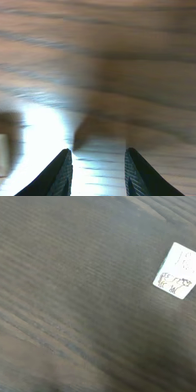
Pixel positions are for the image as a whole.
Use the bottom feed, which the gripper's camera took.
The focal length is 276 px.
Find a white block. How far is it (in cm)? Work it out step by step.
Pixel: (180, 270)
Edge pixels: (169, 292), (191, 250)
Apparent size = √((191 - 169)² + (292 - 250)²) = 47 px
True size ≈ 3.9 cm
Depth = focal length · true size / apparent size = 276 · 3.9 / 47 = 22.9 cm
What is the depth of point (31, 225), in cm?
24.5
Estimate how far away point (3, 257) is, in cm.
22.2
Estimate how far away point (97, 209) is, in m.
0.27
